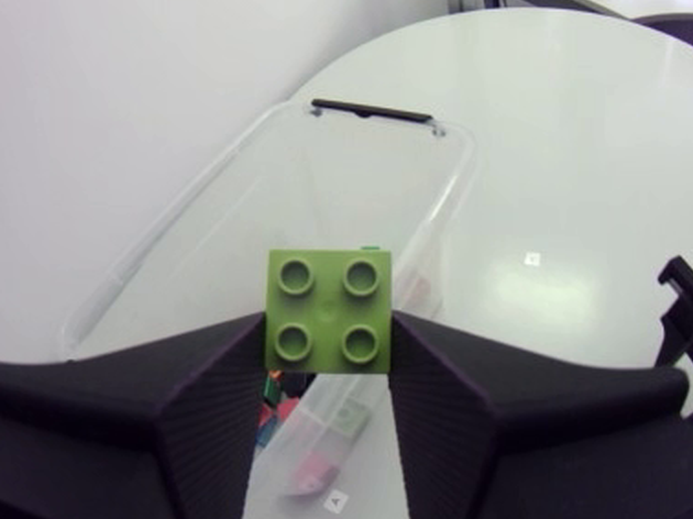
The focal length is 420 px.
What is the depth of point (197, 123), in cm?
58.8
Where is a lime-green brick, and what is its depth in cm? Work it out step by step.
Pixel: (329, 309)
Edge pixels: (264, 309), (391, 309)
Span in pixels = 391 − 264 = 127 px
Actual span ≈ 3.1 cm
Distance = focal length × actual span ÷ span in pixels = 420 × 3.1 ÷ 127 = 10.3 cm
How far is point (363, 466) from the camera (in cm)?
29.2
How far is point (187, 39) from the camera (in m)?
0.54
